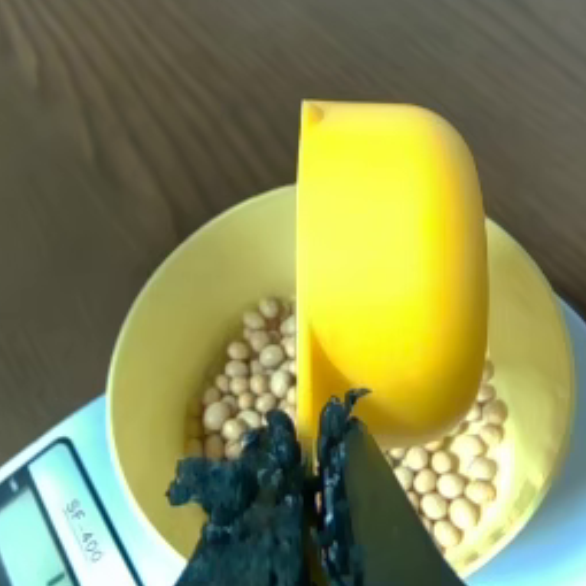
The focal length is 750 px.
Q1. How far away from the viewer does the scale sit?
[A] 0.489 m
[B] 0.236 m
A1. [B]

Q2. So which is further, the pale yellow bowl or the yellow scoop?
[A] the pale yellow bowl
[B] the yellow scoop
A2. [A]

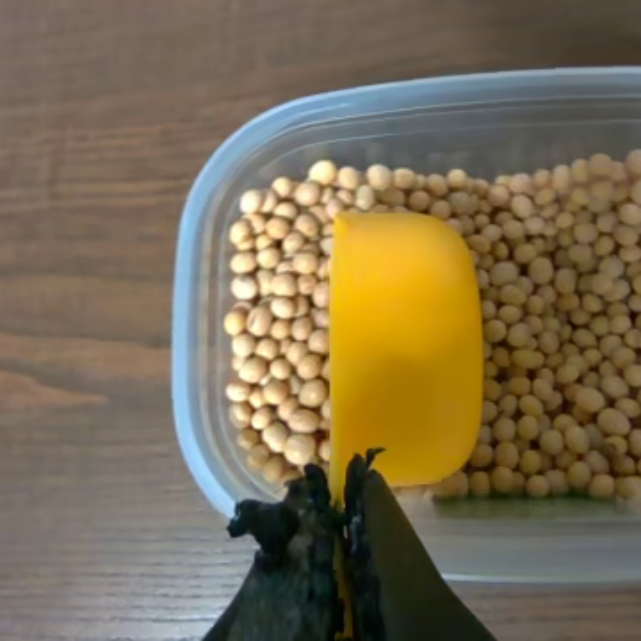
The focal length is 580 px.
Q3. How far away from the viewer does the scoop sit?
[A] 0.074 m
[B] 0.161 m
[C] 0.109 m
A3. [C]

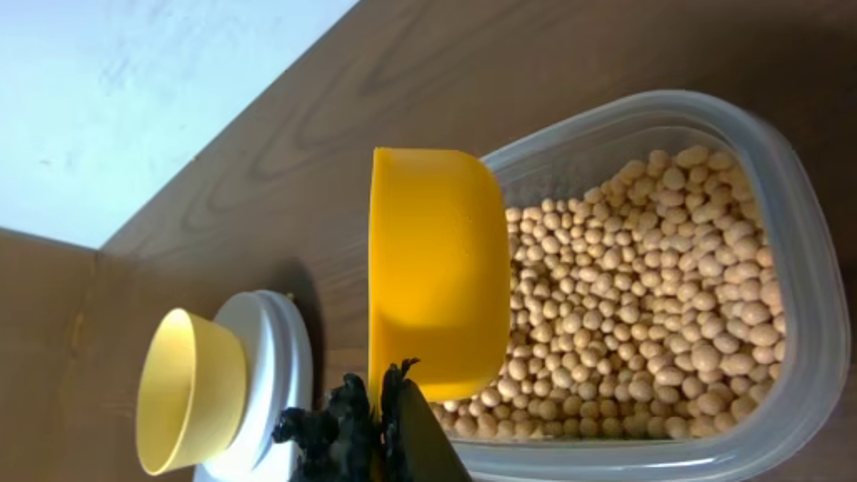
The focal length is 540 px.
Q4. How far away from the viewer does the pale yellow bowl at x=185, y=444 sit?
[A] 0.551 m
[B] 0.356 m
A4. [B]

